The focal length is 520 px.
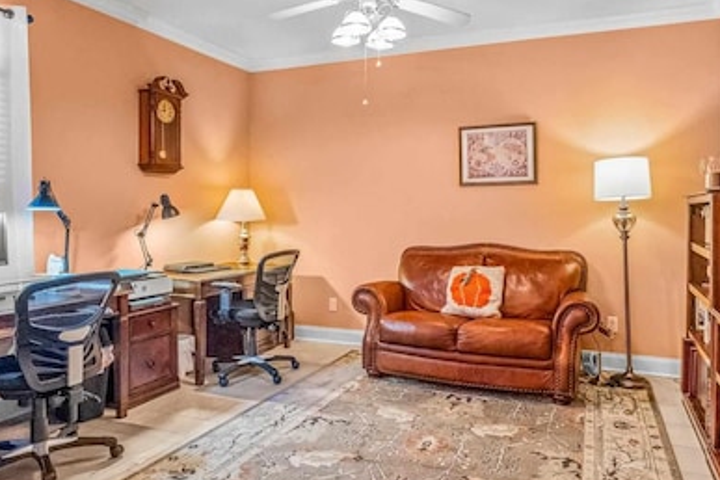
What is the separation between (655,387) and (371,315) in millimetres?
2059

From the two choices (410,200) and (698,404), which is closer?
(698,404)

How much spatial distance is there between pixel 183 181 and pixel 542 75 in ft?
10.2

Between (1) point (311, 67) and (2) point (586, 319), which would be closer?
(2) point (586, 319)

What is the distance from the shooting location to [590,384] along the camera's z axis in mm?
3620

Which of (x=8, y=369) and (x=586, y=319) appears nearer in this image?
(x=8, y=369)

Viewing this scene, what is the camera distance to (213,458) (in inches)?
107

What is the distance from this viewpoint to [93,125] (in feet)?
12.3

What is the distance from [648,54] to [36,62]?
419cm

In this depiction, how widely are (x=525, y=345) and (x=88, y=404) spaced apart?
2.65 m

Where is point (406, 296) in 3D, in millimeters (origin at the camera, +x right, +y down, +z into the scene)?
(402, 460, 4304)

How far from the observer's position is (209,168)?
4822 millimetres

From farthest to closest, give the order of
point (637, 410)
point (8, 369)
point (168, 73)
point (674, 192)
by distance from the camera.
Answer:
1. point (168, 73)
2. point (674, 192)
3. point (637, 410)
4. point (8, 369)

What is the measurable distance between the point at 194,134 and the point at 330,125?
47.0 inches

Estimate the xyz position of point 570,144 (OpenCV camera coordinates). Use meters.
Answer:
(1.68, -0.76, 3.96)

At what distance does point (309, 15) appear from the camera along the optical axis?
3.96m

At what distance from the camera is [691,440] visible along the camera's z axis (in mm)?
2658

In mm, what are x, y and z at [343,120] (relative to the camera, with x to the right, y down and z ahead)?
(-136, -1125, 4840)

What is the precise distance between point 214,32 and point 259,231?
1.88 meters

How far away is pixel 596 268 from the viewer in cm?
393

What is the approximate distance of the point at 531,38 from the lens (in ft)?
13.3

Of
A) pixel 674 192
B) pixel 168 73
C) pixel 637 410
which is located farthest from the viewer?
pixel 168 73

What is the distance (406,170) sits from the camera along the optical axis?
4592mm
